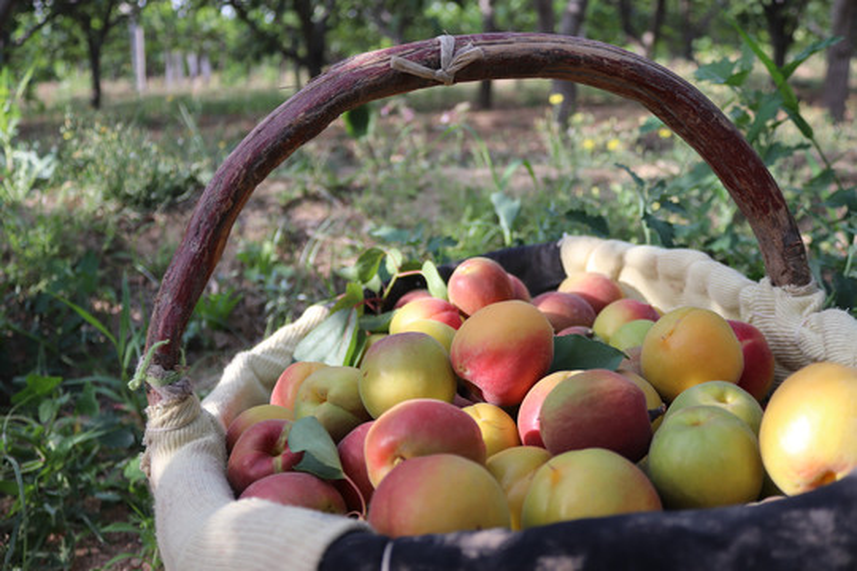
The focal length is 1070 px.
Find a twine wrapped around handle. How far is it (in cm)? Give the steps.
Pixel: (446, 61)
Opposite edges: (391, 67), (483, 53)
Size in pixels = √((483 − 391)² + (67 − 53)²) = 93 px
Real size ≈ 4.3 cm
Distance = focal length × real size ÷ size in pixels = 1070 × 4.3 ÷ 93 = 49.5 cm
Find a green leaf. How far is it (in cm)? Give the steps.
Pixel: (780, 86)
Opposite edges: (737, 26), (811, 138)
Size in pixels = √((811 − 737)² + (138 − 26)²) = 134 px
Real size ≈ 8.5 cm
Distance = focal length × real size ÷ size in pixels = 1070 × 8.5 ÷ 134 = 67.9 cm
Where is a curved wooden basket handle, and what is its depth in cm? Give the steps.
Pixel: (489, 67)
Opposite edges: (208, 186), (727, 119)
Size in pixels = √((727 − 208)² + (186 − 119)²) = 523 px
Real size ≈ 24.7 cm
Distance = focal length × real size ÷ size in pixels = 1070 × 24.7 ÷ 523 = 50.5 cm
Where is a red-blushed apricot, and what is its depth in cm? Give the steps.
Pixel: (438, 498)
Opposite edges: (372, 502), (505, 495)
Size in pixels = √((505 − 372)² + (502 − 495)²) = 133 px
Real size ≈ 5.2 cm
Distance = focal length × real size ÷ size in pixels = 1070 × 5.2 ÷ 133 = 41.8 cm
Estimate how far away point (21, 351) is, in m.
0.855
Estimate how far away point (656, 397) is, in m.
0.523
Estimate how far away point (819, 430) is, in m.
0.427
